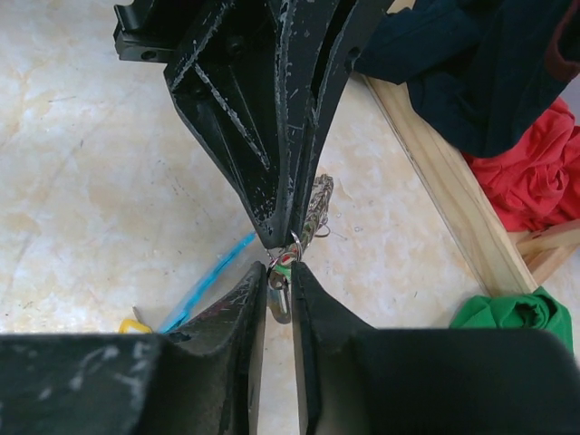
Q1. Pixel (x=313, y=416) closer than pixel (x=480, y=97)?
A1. Yes.

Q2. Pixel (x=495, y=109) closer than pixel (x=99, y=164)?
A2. No.

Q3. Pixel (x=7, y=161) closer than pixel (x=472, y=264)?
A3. Yes.

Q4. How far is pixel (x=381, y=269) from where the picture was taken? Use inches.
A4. 14.2 inches.

